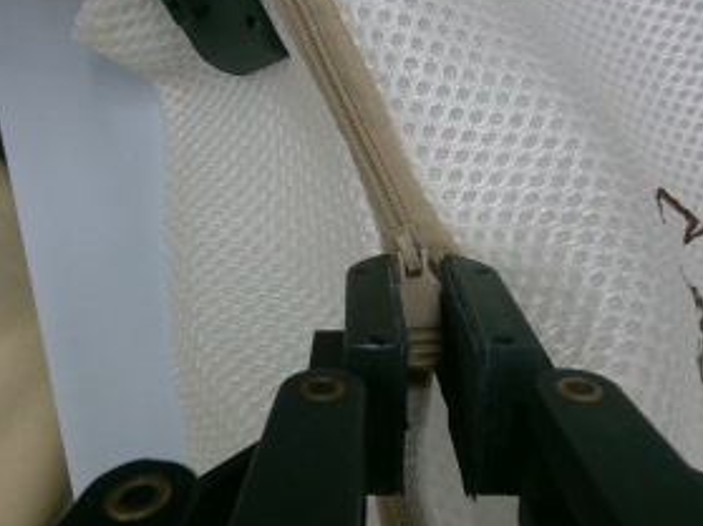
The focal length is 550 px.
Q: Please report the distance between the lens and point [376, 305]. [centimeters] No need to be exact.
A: Depth: 8 centimeters.
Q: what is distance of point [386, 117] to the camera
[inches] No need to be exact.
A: Its depth is about 4 inches.
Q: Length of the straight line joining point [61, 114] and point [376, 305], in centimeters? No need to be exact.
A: Around 14 centimeters.
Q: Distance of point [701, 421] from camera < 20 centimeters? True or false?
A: true
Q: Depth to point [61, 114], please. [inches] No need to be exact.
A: Roughly 7 inches from the viewpoint.
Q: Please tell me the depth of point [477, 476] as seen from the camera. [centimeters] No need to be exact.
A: Roughly 7 centimeters.
